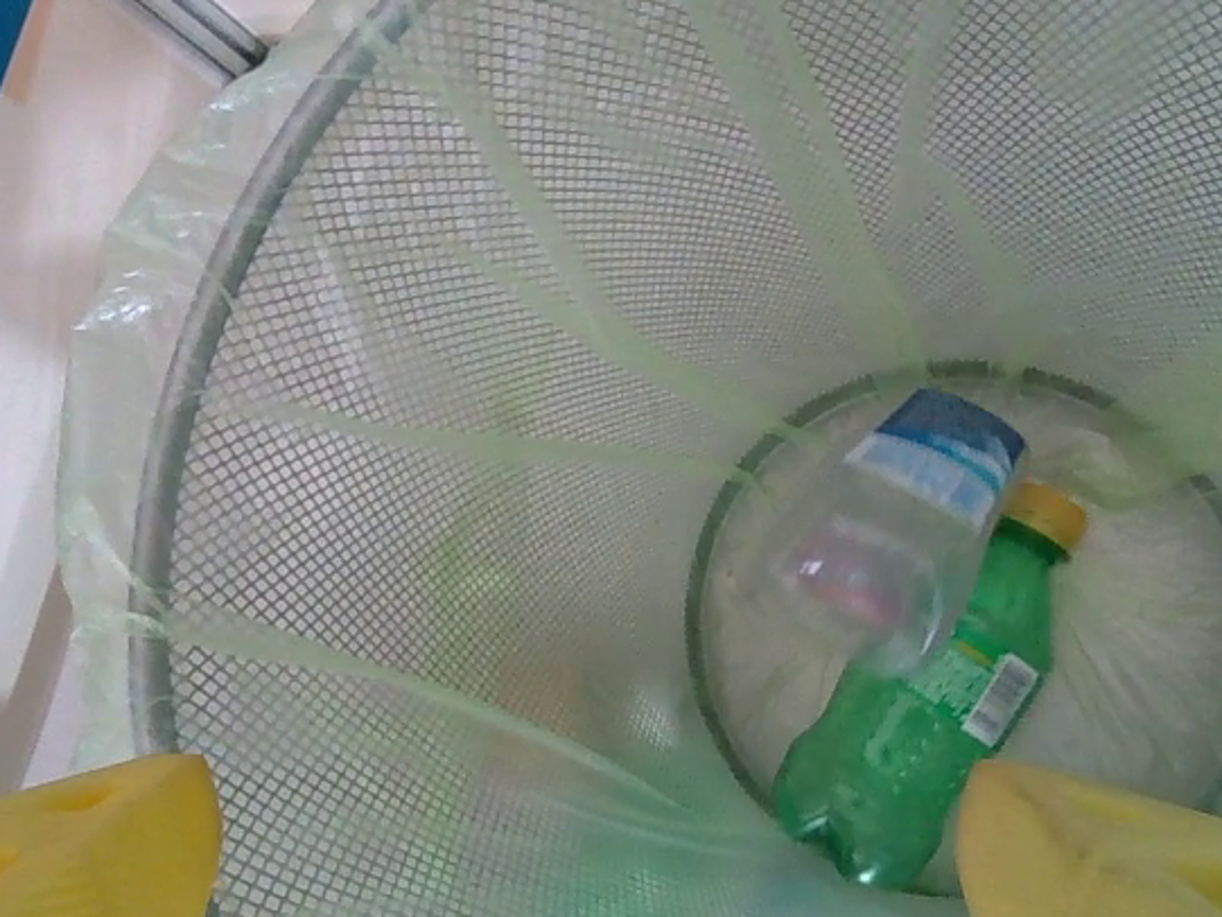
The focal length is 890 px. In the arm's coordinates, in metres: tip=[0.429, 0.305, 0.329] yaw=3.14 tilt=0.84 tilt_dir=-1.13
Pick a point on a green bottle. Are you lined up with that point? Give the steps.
Green bottle: pixel (920, 732)
Spot straight below the gripper: (897, 751)
Gap right in the image ≈ 0.009 m
Gap up in the image ≈ 0.006 m
Image right, in the arm's axes = (cos(yaw), sin(yaw)) = (cos(3.14), sin(3.14)) = (-1.000, 0.002)
Image up, in the arm's axes = (-sin(yaw), cos(yaw)) = (-0.002, -1.000)
Move = gap right · image right + gap up · image up = 0.009 · (-1.000, 0.002) + 0.006 · (-0.002, -1.000) = (-0.009, -0.006) m
Target = tip + move = (0.429, 0.305) + (-0.009, -0.006) = (0.420, 0.299) m
Length of the move = √((-0.009)² + (-0.006)²) = 0.011 m
Lined up (within 0.02 m)? 0.011 < 0.02, so yes
